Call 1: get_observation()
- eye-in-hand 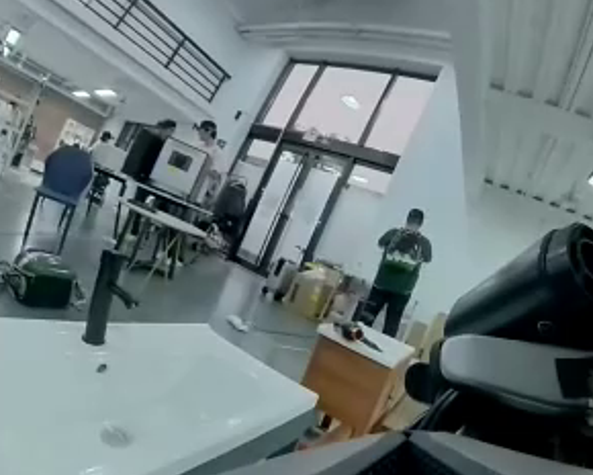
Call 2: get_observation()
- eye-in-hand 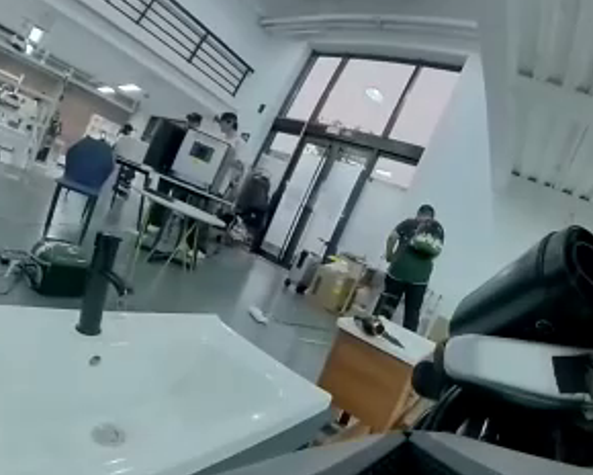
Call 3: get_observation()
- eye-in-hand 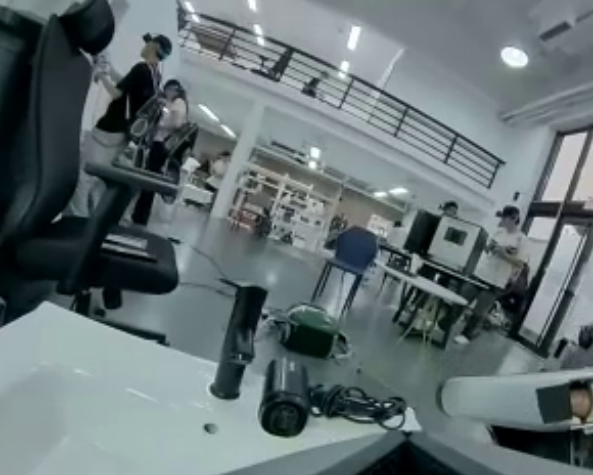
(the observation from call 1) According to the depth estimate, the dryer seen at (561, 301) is 0.11 metres from the camera.
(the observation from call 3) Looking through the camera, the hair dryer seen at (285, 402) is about 0.37 metres away.
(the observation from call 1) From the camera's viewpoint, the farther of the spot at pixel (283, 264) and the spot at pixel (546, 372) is the spot at pixel (283, 264).
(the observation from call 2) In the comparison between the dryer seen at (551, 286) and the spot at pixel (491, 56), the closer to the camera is the dryer seen at (551, 286).
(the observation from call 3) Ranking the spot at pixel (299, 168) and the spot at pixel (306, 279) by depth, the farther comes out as the spot at pixel (299, 168).
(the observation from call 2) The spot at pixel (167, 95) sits 5.32 metres from the camera.
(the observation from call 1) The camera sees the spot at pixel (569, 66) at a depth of 1.37 metres.
